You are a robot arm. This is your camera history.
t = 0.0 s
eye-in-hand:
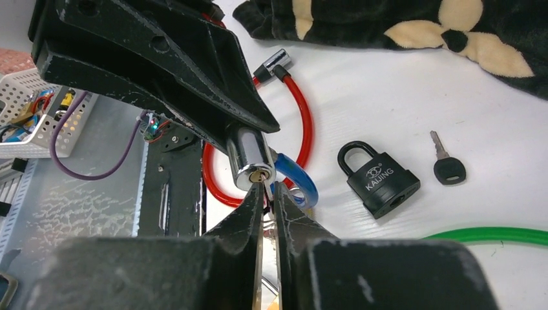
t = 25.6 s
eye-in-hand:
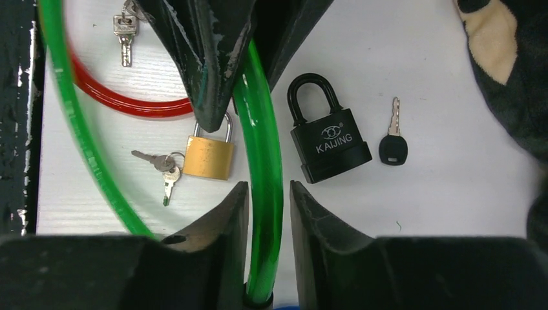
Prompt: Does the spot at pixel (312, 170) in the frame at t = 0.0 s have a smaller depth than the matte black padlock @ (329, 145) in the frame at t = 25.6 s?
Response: No.

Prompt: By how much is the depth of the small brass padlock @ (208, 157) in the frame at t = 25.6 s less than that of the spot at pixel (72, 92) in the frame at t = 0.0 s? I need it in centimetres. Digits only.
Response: 37.1

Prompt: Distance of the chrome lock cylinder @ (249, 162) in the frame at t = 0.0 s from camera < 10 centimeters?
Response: No.

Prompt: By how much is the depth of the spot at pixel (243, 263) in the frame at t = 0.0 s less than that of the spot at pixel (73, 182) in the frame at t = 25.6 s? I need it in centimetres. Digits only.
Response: 17.3

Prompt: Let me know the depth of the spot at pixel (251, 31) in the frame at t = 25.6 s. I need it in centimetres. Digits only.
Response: 7.2

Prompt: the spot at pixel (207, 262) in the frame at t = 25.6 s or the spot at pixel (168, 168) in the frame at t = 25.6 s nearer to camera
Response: spot at pixel (207, 262) in the frame at t = 25.6 s

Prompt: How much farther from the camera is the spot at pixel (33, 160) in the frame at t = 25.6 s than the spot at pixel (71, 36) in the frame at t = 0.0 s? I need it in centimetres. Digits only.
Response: 7.5

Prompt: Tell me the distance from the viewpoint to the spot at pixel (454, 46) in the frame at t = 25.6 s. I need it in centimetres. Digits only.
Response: 27.1

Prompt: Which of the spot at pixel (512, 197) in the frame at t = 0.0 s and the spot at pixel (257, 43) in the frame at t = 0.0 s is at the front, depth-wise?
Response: spot at pixel (512, 197) in the frame at t = 0.0 s

